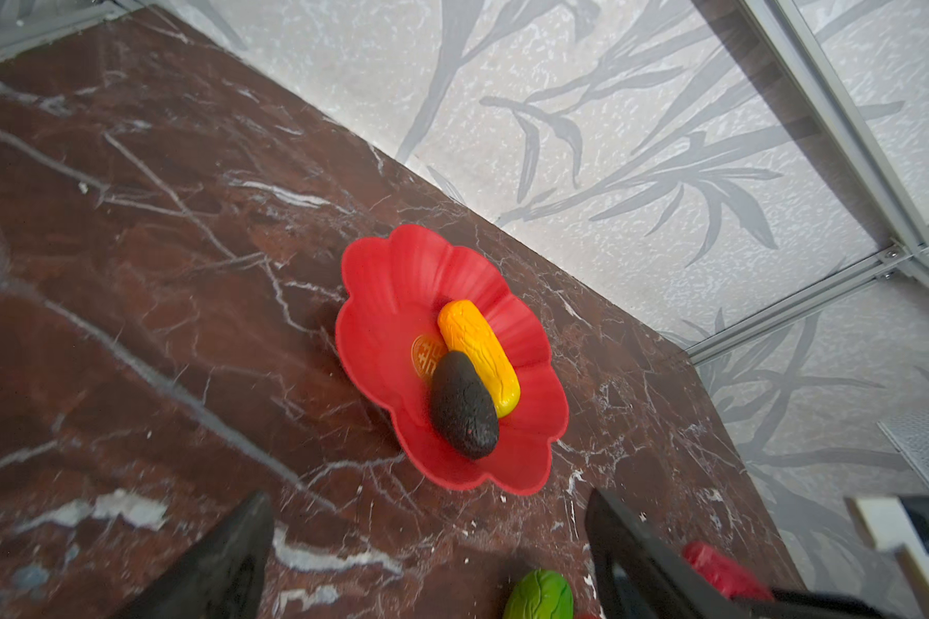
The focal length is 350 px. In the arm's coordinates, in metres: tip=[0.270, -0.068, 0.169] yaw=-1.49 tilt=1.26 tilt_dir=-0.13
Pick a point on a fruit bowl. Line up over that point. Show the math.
Fruit bowl: at (407, 273)
Going straight down, the gripper lands at: (262, 583)
Error right in the picture ≈ 0.066 m
Error up in the picture ≈ 0.250 m
Picture right, in the arm's axes = (cos(yaw), sin(yaw)) = (cos(-1.49), sin(-1.49)) = (0.081, -0.997)
Picture up, in the arm's axes = (-sin(yaw), cos(yaw)) = (0.997, 0.081)
Move = error right × picture right + error up × picture up = 0.066 × (0.081, -0.997) + 0.250 × (0.997, 0.081) = (0.255, -0.046) m
New position = tip + move = (0.270, -0.068) + (0.255, -0.046) = (0.525, -0.114) m
Distance to move = √(0.255² + (-0.046)²) = 0.259 m
Lined up already (within 0.02 m)? 0.259 ≥ 0.02, so no
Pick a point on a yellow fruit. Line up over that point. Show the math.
Yellow fruit: at (466, 332)
Going straight down, the gripper lands at: (262, 583)
Error right in the picture ≈ 0.124 m
Error up in the picture ≈ 0.189 m
Picture right, in the arm's axes = (cos(yaw), sin(yaw)) = (cos(-1.49), sin(-1.49)) = (0.081, -0.997)
Picture up, in the arm's axes = (-sin(yaw), cos(yaw)) = (0.997, 0.081)
Move = error right × picture right + error up × picture up = 0.124 × (0.081, -0.997) + 0.189 × (0.997, 0.081) = (0.198, -0.108) m
New position = tip + move = (0.270, -0.068) + (0.198, -0.108) = (0.468, -0.176) m
Distance to move = √(0.198² + (-0.108)²) = 0.226 m
Lined up already (within 0.02 m)? 0.226 ≥ 0.02, so no
